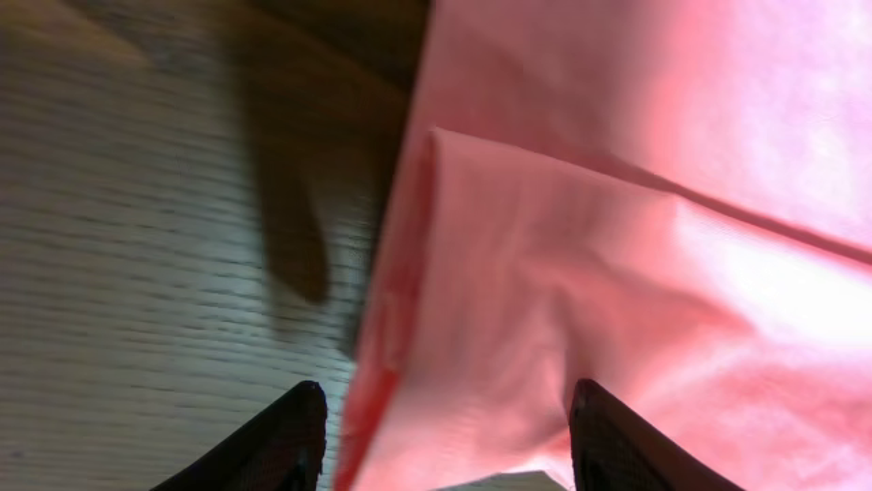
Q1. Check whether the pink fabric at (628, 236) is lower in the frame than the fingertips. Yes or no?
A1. no

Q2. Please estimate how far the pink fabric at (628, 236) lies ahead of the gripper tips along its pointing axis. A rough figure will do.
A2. 3 centimetres

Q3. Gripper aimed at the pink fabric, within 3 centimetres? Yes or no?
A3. no

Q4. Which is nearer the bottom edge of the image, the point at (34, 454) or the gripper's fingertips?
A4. the point at (34, 454)

